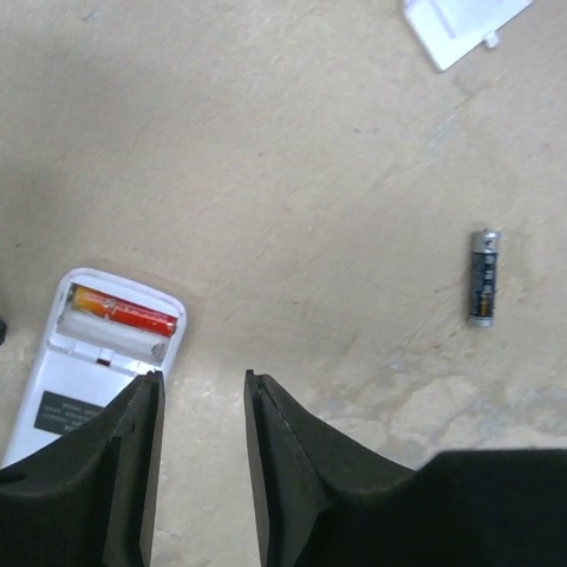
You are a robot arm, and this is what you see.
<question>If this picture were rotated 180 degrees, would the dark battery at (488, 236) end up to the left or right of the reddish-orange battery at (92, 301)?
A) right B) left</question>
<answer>B</answer>
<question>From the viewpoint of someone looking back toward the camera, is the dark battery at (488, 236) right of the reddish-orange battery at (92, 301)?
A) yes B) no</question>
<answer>B</answer>
